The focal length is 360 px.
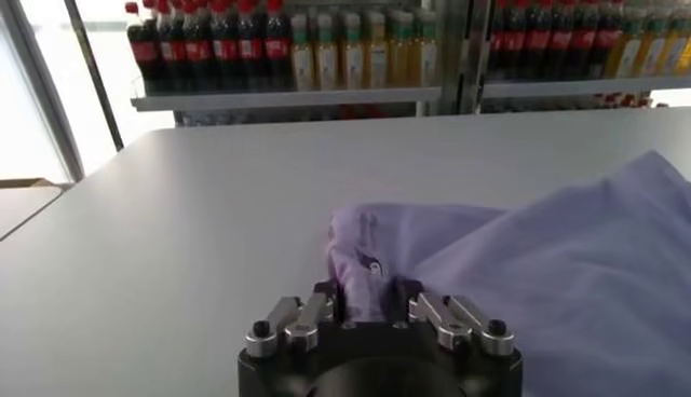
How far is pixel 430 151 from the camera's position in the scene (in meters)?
0.448

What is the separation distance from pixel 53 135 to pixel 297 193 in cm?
185.4

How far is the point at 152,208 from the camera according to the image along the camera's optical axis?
1.115ft

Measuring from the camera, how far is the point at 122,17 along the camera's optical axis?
1.384m

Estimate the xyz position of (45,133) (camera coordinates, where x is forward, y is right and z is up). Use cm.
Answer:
(165.1, -140.2, 33.3)

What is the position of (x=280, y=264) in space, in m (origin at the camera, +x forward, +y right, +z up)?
(0.268, -0.049, -0.045)

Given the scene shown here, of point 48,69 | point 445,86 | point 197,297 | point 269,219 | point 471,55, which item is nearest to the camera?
point 197,297

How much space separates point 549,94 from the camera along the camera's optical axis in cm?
109.7

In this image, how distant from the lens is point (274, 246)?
28.8 cm

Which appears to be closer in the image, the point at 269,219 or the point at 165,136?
the point at 269,219

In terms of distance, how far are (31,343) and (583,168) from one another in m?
0.509

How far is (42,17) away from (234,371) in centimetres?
190.5

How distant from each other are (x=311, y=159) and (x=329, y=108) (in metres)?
0.862

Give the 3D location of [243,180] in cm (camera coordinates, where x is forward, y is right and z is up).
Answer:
(38.8, -11.1, 2.6)

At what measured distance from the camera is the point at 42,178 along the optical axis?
174.3 cm

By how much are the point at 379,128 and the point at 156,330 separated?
39.3 cm

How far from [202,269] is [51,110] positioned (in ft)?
6.109

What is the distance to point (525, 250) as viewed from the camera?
0.245 metres

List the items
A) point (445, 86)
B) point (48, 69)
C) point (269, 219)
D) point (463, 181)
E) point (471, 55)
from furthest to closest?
point (48, 69), point (445, 86), point (471, 55), point (463, 181), point (269, 219)

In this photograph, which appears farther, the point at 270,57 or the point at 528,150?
the point at 270,57

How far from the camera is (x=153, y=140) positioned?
0.494 metres

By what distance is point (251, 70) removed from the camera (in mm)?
1011

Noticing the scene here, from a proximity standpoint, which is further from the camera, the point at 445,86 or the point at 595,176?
the point at 445,86
